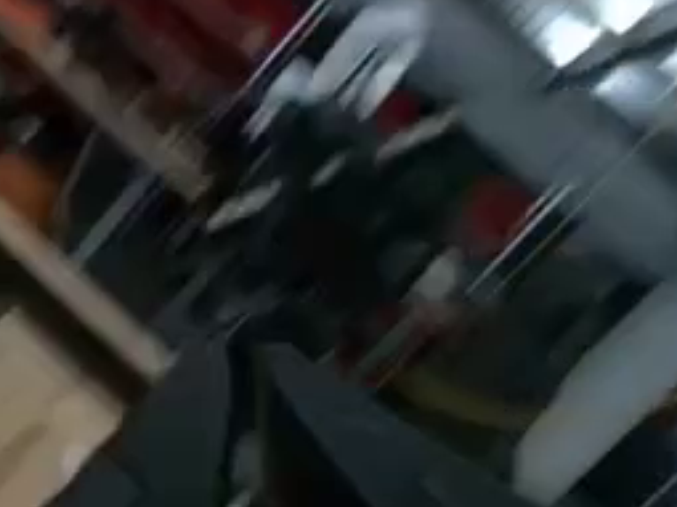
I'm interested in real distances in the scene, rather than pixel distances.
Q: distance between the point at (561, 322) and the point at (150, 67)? They're about 7.2 ft apart.
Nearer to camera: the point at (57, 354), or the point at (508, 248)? The point at (57, 354) is nearer.
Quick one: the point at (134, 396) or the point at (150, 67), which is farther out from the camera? The farther one is the point at (150, 67).
